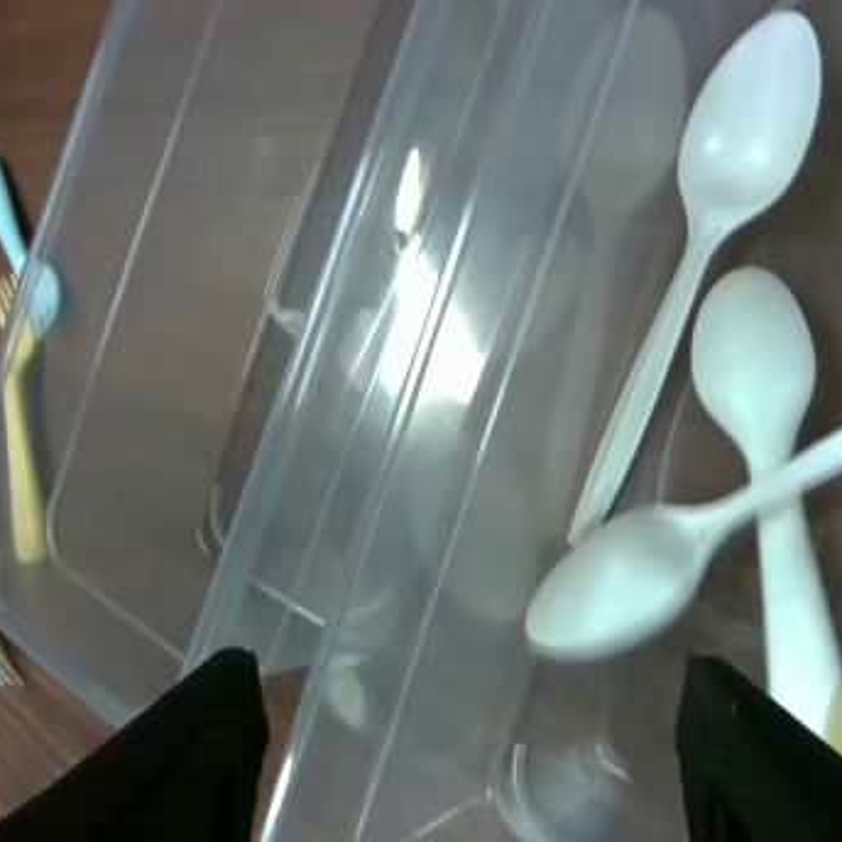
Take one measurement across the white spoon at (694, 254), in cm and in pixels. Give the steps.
Real size ≈ 16.9 cm
Endpoints: (570, 533), (801, 14)
Size in pixels = √((801 - 570)² + (533 - 14)²) = 568 px
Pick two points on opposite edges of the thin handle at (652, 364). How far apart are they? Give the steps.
Real size ≈ 10.6 cm
Endpoints: (577, 541), (712, 226)
Size in pixels = √((712 - 577)² + (541 - 226)²) = 343 px
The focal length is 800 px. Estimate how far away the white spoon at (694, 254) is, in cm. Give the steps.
Depth = focal length · real size / size in pixels = 800 · 16.9 / 568 = 23.8 cm
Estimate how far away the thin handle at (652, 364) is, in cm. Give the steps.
Depth = focal length · real size / size in pixels = 800 · 10.6 / 343 = 24.7 cm
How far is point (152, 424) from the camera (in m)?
0.36
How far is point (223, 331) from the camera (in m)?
0.34
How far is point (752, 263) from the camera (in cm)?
24.0
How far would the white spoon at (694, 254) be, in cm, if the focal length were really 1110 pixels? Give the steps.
Depth = focal length · real size / size in pixels = 1110 · 16.9 / 568 = 33.0 cm
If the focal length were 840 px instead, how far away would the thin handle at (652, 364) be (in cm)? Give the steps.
Depth = focal length · real size / size in pixels = 840 · 10.6 / 343 = 26.0 cm
